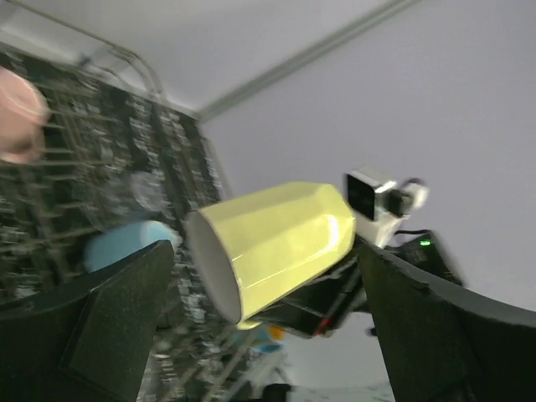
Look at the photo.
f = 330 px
**Does aligning the hand with the pink mug at column 25, row 113 involve moving right? Answer yes or no.**
No.

**What is the Euclidean distance from the gripper fingertips to the blue cup at column 123, row 240 in cm?**
36.6 cm.

**After going 40 cm forward, am I still short of the pink mug at column 25, row 113? Answer yes or no.**
No.

